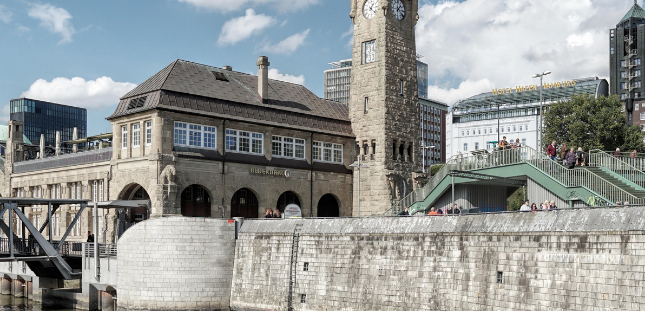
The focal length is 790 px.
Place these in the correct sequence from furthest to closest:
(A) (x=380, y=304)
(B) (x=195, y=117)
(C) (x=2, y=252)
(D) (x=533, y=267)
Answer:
(B) (x=195, y=117) > (C) (x=2, y=252) > (A) (x=380, y=304) > (D) (x=533, y=267)

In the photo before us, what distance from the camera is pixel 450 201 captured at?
48703mm

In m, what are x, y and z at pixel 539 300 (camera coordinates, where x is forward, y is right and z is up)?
(27.06, 7.42, -4.95)

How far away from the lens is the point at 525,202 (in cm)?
3349

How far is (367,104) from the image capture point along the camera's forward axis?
6386cm

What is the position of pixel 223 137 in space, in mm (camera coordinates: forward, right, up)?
(56771, -7047, 1308)

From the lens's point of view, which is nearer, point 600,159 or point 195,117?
point 600,159

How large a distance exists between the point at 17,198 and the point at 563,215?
32.6 meters

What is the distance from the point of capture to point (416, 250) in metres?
33.4

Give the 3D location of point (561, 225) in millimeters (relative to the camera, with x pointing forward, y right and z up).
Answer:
(26938, 8175, -2369)

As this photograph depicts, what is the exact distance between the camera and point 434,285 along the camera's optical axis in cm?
3212

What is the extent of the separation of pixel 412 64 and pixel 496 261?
36.8 metres

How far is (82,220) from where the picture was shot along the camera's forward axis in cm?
6600

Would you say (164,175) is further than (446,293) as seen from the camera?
Yes

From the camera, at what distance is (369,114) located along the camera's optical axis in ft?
208

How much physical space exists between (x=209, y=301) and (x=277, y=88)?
1079 inches

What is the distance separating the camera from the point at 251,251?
41900 millimetres

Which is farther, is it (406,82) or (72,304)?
(406,82)

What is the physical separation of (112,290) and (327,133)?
78.9ft

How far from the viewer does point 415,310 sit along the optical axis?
108 feet

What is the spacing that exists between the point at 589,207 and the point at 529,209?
474 centimetres

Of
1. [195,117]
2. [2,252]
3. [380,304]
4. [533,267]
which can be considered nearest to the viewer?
[533,267]

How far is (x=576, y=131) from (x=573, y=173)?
4277 centimetres
